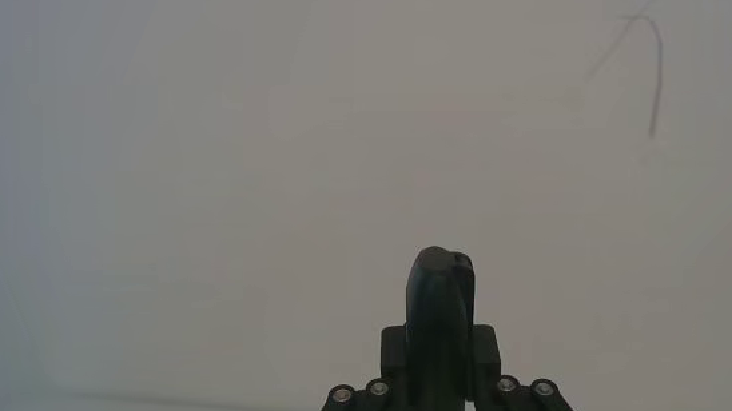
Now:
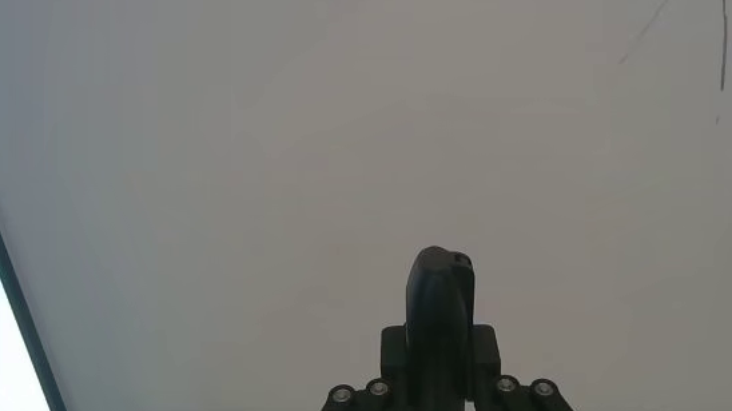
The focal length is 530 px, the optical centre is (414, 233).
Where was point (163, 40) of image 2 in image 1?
[126, 12]
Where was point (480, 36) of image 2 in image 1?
[443, 56]
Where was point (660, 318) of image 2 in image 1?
[578, 333]
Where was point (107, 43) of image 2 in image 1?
[64, 5]
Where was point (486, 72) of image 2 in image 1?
[446, 90]
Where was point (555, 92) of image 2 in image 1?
[506, 117]
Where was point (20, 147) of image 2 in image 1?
out of view
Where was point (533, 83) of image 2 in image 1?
[487, 106]
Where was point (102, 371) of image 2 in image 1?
[14, 343]
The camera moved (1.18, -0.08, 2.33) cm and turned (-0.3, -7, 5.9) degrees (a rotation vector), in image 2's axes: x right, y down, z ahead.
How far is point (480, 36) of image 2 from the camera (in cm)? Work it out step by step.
In image 1: (443, 56)
Lens distortion: small
Without the rotation = (443, 56) rotated by (0.3, 7, -5.9) degrees = (490, 45)
Disparity in x = 490 - 480 = 10 px
Pixels from centre = 490 - 414 = 76 px
Depth = (focal length · move right - pixels from centre · move ahead) / disparity = (530 · 1.18 - 76 · 2.33) / 10 = (625.4 - 177.08) / 10 = 448.32 / 10 = 44.8 cm
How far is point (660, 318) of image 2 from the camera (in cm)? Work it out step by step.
In image 1: (578, 333)
Lens distortion: small
Without the rotation = (578, 333) rotated by (0.3, 7, -5.9) degrees = (662, 313)
Disparity in y = 313 - 318 = -5 px, too small to triangulate
Estimated depth ≈ 46.3 cm
